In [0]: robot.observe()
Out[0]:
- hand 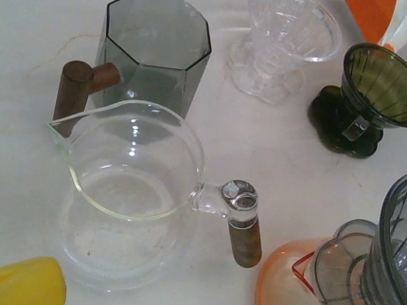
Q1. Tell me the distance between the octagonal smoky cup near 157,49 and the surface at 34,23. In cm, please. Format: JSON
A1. {"value_cm": 16.7}

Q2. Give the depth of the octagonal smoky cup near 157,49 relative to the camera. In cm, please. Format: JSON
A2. {"value_cm": 27.4}

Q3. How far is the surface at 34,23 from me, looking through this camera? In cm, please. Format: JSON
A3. {"value_cm": 36.9}

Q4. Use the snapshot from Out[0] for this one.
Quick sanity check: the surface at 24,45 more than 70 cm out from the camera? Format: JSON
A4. {"value": false}

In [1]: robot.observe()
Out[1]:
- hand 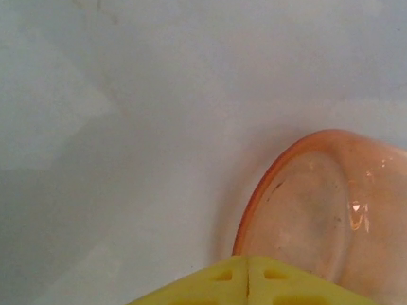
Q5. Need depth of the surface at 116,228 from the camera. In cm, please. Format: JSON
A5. {"value_cm": 11.1}

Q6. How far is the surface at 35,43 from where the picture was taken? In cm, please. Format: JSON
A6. {"value_cm": 9.2}

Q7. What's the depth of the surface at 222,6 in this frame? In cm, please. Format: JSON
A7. {"value_cm": 12.4}

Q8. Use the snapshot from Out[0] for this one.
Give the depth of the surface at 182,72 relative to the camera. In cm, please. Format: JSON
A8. {"value_cm": 27.5}

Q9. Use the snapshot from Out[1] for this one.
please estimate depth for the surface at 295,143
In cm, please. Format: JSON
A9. {"value_cm": 15.5}

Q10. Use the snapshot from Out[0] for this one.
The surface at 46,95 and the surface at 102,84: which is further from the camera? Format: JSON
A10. {"value": "surface at 46,95"}

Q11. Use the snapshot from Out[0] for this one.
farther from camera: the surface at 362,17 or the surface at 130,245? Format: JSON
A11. {"value": "surface at 362,17"}

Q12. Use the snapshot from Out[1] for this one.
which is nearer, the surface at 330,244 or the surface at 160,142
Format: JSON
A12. {"value": "surface at 160,142"}

